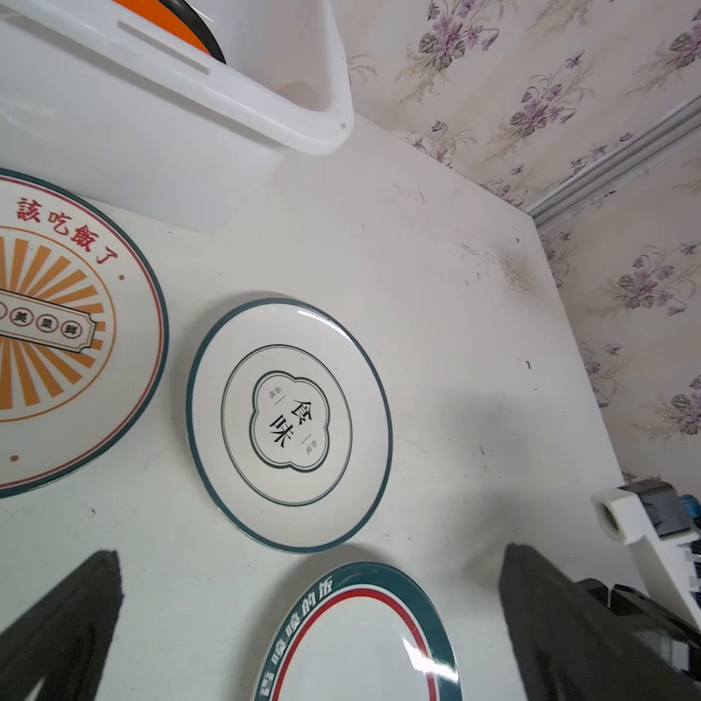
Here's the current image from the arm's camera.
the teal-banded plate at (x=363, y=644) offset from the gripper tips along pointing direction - 10 cm
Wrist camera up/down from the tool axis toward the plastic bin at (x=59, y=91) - up
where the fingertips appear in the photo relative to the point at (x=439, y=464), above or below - below
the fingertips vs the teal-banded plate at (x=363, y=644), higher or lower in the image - higher
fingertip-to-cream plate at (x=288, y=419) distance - 21 cm
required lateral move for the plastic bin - left
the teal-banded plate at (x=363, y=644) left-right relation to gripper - right
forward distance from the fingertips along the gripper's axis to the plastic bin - 17 cm
